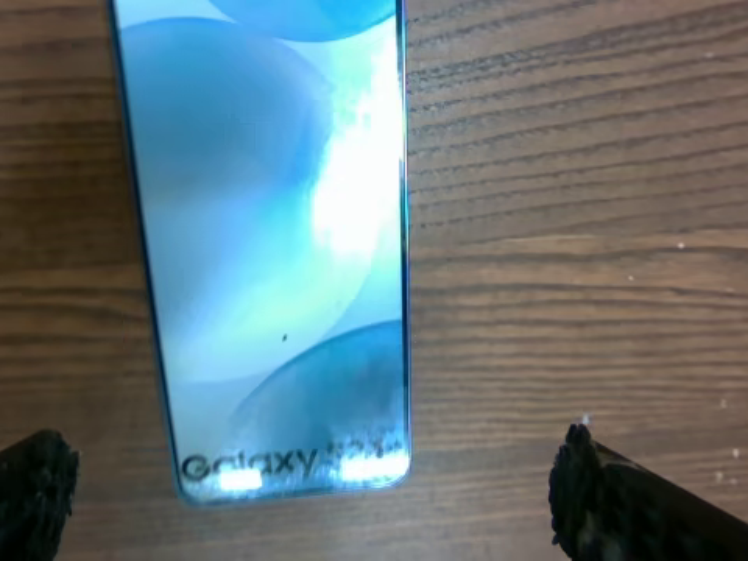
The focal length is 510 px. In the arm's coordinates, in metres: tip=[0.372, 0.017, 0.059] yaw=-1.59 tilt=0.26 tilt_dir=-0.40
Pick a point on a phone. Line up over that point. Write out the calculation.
Phone: at (264, 78)
Spot straight below the gripper: (300, 353)
Gap right in the picture ≈ -0.009 m
Gap up in the picture ≈ 0.077 m
Picture right, in the arm's axes = (cos(yaw), sin(yaw)) = (cos(-1.59), sin(-1.59)) = (-0.019, -1.000)
Picture up, in the arm's axes = (-sin(yaw), cos(yaw)) = (1.000, -0.019)
Move = gap right × picture right + gap up × picture up = -0.009 × (-0.019, -1.000) + 0.077 × (1.000, -0.019) = (0.077, 0.008) m
Target = tip + move = (0.372, 0.017) + (0.077, 0.008) = (0.449, 0.025) m
Distance to move = √(0.077² + 0.008²) = 0.077 m
Lined up to begin with (within 0.02 m)? 0.077 ≥ 0.02, so no
